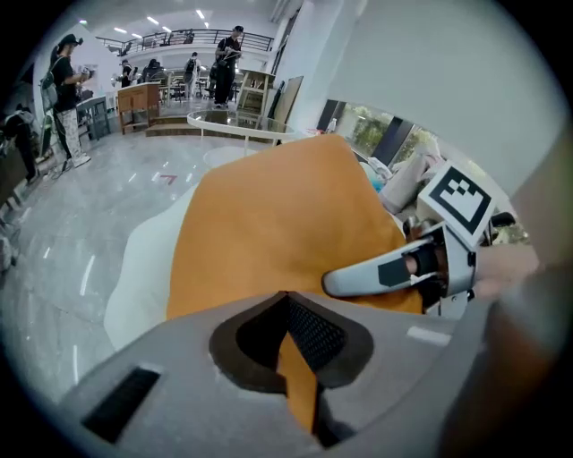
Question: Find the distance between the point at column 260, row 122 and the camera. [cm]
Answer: I'd estimate 81.5 centimeters.

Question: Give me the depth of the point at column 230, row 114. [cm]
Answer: I'd estimate 73.4 centimeters.

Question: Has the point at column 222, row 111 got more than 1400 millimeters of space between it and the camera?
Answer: no

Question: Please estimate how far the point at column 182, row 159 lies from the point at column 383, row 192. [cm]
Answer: Around 150.0 centimeters, point to point.

